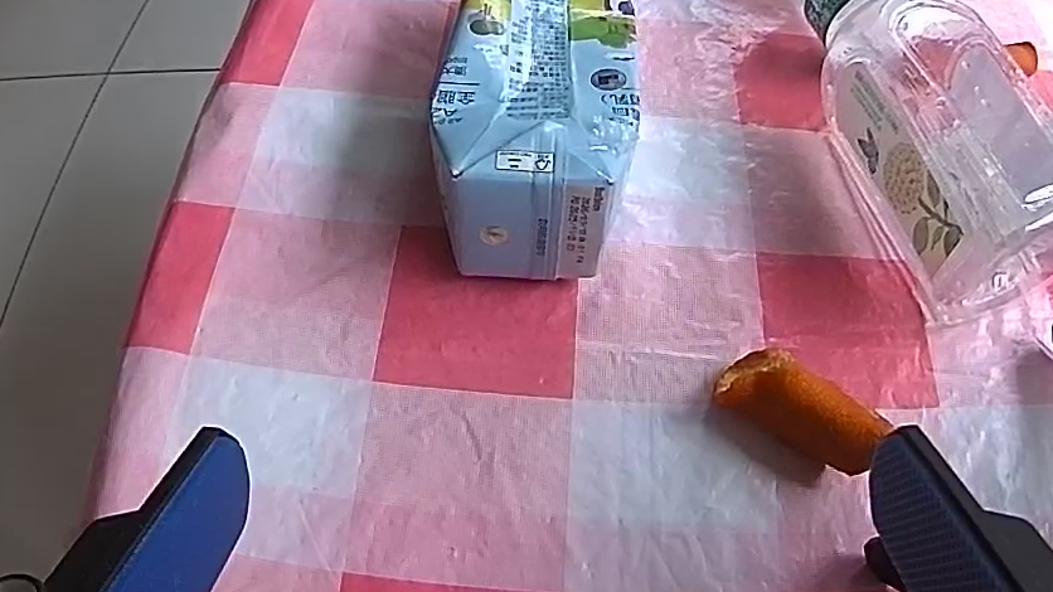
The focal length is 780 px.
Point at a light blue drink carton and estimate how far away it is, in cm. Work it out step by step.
Position in the image: (534, 95)
Edges: (433, 96), (639, 109)
Span in the image = √((639 - 433)² + (109 - 96)²) = 206 px
Actual span ≈ 6.1 cm
Distance from the camera = focal length × actual span / span in the image = 780 × 6.1 / 206 = 23.1 cm
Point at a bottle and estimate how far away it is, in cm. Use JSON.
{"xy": [961, 169], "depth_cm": 20.2}
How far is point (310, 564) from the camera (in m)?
0.177
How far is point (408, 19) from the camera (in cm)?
29.5
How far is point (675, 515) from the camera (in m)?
0.191
